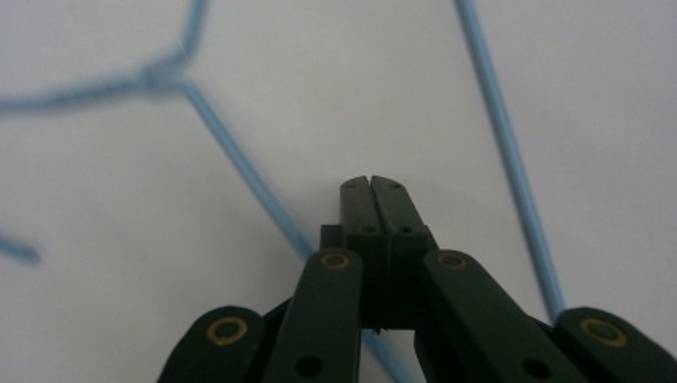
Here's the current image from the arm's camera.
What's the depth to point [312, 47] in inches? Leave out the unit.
5.6

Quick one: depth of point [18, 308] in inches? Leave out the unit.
5.7

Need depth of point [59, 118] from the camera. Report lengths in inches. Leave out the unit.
5.7

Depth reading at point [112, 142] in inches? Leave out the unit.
5.7

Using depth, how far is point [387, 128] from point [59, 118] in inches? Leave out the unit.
5.4

